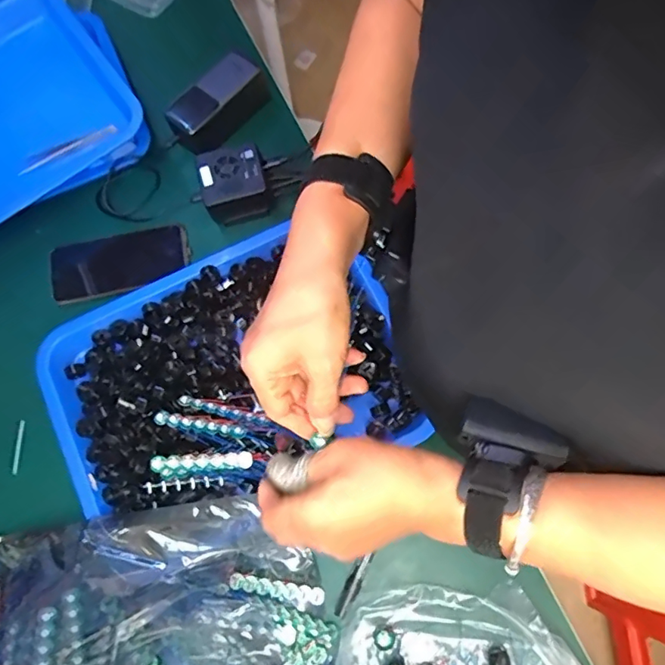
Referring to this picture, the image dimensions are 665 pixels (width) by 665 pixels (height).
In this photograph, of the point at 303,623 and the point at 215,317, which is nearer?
the point at 303,623

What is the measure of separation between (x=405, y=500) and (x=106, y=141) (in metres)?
0.57

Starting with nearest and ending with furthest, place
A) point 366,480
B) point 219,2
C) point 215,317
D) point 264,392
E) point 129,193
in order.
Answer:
point 366,480, point 264,392, point 215,317, point 129,193, point 219,2

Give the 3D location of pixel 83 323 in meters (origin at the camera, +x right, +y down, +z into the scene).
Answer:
(-0.276, -0.007, 0.597)

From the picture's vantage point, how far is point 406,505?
11.62 inches

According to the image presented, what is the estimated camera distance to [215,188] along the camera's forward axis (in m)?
0.62

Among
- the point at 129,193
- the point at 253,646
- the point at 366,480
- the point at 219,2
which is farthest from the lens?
the point at 219,2

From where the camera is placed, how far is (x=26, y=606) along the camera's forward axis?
48.3 cm

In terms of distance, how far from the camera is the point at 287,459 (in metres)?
0.36

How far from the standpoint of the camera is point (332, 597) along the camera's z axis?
503 mm

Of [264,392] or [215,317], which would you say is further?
[215,317]

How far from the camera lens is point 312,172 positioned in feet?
1.17

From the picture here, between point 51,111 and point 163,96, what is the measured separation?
14.5 cm

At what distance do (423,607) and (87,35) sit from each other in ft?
2.64

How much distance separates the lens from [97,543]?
1.659 ft

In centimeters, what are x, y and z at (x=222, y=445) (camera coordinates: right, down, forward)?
(-11.0, 11.7, 51.8)

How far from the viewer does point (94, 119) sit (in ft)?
2.50

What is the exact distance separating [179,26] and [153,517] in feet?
2.23

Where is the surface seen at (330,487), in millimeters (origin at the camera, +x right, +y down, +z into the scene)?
(0, 97, 309)

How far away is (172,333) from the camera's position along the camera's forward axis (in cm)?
60.1

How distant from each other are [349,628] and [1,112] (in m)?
0.74

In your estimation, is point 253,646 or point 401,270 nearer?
point 401,270

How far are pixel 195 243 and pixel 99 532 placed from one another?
0.36 metres
